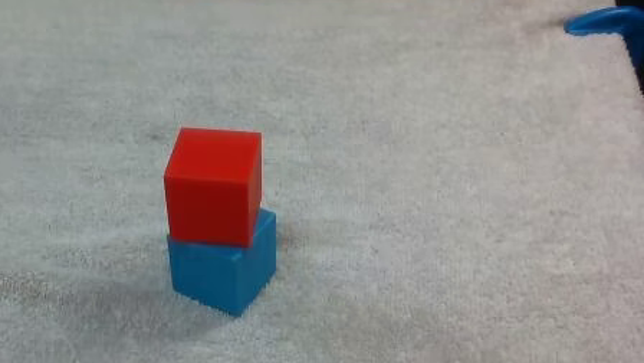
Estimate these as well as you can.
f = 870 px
(1) If you pull the red cube at 214,166 toward the centre of the photo, on which side of it are you, right or left?
Solution: right
(2) After a pan to centre the bright blue cube at 220,275 that goes twice as far as needed, on which side of centre does the bright blue cube at 220,275 end up, left or right?
Solution: right
